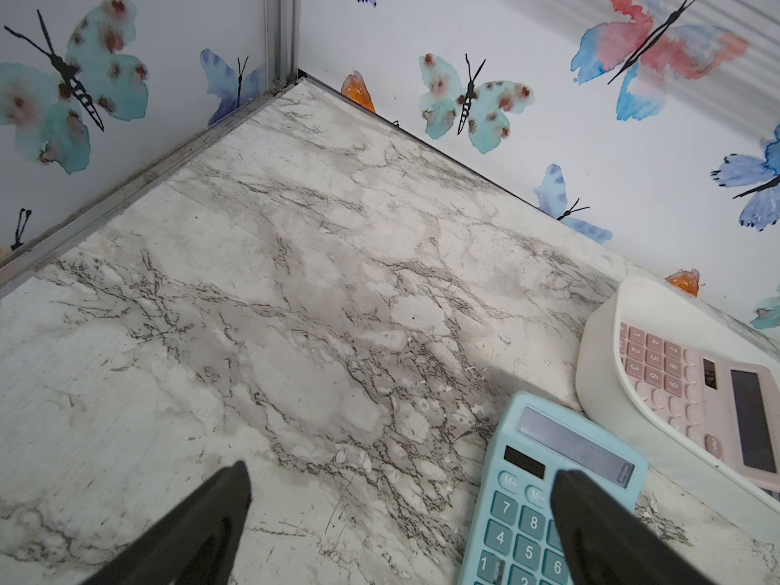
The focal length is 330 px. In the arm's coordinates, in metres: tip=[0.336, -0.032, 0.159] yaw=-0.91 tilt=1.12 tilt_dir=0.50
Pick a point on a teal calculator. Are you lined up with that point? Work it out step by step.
Teal calculator: at (546, 439)
Spot straight below the gripper: (325, 521)
Offset right in the picture ≈ 0.149 m
Offset up in the picture ≈ 0.046 m
Picture right, in the arm's axes = (cos(yaw), sin(yaw)) = (cos(-0.91), sin(-0.91)) = (0.614, -0.790)
Picture up, in the arm's axes = (-sin(yaw), cos(yaw)) = (0.790, 0.614)
Move = offset right · picture right + offset up · picture up = 0.149 · (0.614, -0.790) + 0.046 · (0.790, 0.614) = (0.128, -0.089) m
Goal = tip + move = (0.336, -0.032) + (0.128, -0.089) = (0.464, -0.121) m
Distance to move = √(0.128² + (-0.089)²) = 0.156 m
Lined up (within 0.02 m)? 0.156 ≥ 0.02, so no
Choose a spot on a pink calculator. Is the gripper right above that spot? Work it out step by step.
Pink calculator: at (714, 397)
Spot straight below the gripper: (325, 521)
Offset right in the picture ≈ 0.336 m
Offset up in the picture ≈ 0.091 m
Picture right, in the arm's axes = (cos(yaw), sin(yaw)) = (cos(-0.91), sin(-0.91)) = (0.614, -0.790)
Picture up, in the arm's axes = (-sin(yaw), cos(yaw)) = (0.790, 0.614)
Move = offset right · picture right + offset up · picture up = 0.336 · (0.614, -0.790) + 0.091 · (0.790, 0.614) = (0.278, -0.210) m
Goal = tip + move = (0.336, -0.032) + (0.278, -0.210) = (0.614, -0.242) m
Distance to move = √(0.278² + (-0.210)²) = 0.348 m
Lined up (within 0.02 m)? 0.348 ≥ 0.02, so no
